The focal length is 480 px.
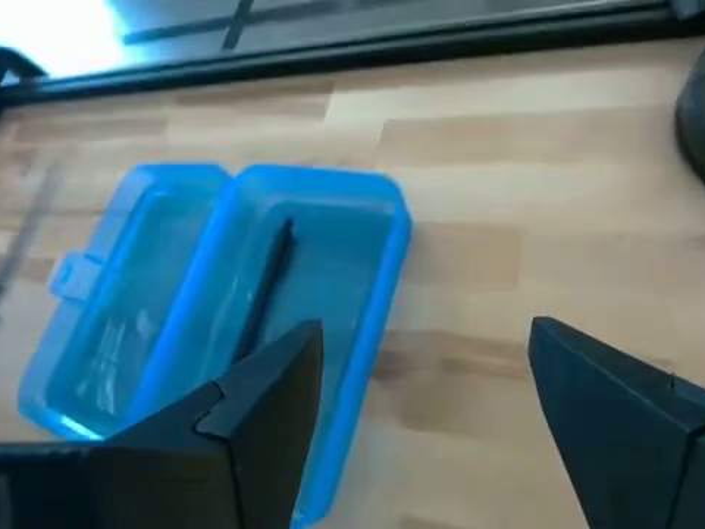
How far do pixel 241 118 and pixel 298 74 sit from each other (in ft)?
0.21

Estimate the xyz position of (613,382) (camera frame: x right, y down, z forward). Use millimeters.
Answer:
(41, 19, 73)

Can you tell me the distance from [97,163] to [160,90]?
96 mm

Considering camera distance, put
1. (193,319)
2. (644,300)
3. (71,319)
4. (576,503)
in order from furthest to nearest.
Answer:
(71,319) → (193,319) → (644,300) → (576,503)

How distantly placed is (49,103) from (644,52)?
60.4 cm

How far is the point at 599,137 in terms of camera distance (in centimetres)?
29.3

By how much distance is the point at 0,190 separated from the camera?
1.766ft

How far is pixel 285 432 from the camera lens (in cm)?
7.8

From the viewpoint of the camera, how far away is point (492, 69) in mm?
346

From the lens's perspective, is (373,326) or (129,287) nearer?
(373,326)

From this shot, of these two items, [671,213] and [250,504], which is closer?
[250,504]

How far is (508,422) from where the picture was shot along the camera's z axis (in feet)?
0.84

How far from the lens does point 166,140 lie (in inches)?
18.34

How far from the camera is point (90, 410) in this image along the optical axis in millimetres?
376

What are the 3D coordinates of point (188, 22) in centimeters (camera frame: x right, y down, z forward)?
(-72.7, -108.1, 219.2)

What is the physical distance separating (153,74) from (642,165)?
449 millimetres

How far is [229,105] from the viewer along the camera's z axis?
1.472 feet

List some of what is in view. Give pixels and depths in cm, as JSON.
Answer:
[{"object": "black pen", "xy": [270, 279], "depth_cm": 34.6}]
